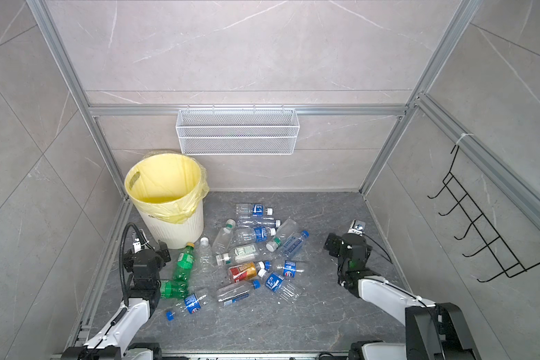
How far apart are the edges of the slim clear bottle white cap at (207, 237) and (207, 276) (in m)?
0.163
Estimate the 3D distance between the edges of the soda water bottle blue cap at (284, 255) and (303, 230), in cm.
14.8
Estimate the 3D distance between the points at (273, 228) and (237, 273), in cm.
26.0
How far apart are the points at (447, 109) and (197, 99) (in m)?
0.830
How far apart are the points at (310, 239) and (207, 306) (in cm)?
50.2
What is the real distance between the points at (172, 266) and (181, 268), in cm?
7.4
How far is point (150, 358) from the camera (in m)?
0.637
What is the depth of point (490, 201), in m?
0.674
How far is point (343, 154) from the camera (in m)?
1.106
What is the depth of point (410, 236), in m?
0.981
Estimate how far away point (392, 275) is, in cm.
95.5
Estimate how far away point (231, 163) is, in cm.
115.4
